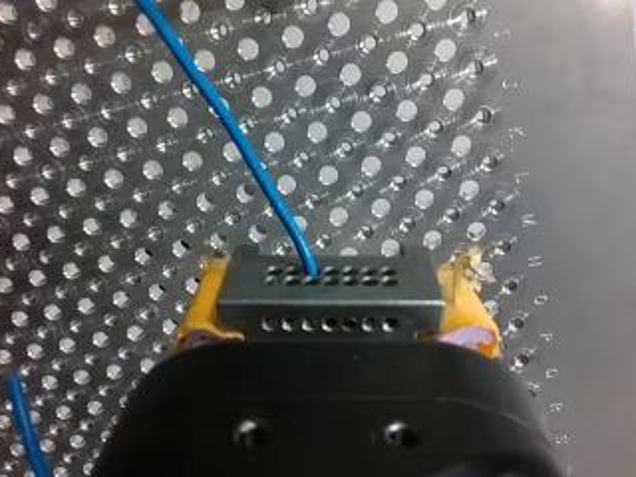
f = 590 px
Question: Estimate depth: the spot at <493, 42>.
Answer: Roughly 244 mm from the viewpoint.

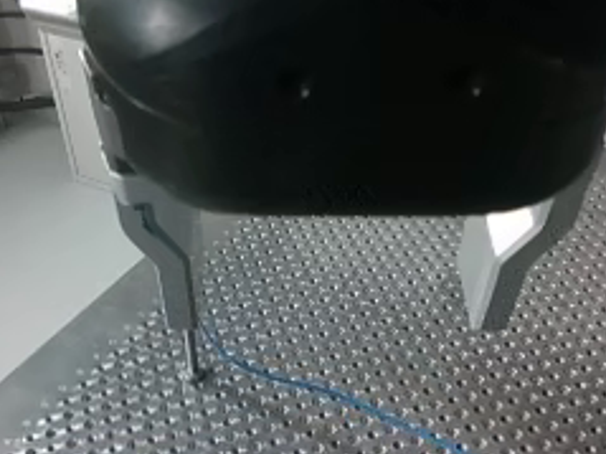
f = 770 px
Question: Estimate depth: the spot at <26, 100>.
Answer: Roughly 2328 mm from the viewpoint.

